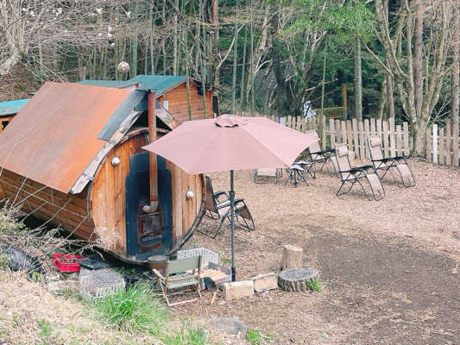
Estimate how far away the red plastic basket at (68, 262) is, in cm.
639.1
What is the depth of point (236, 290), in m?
6.270
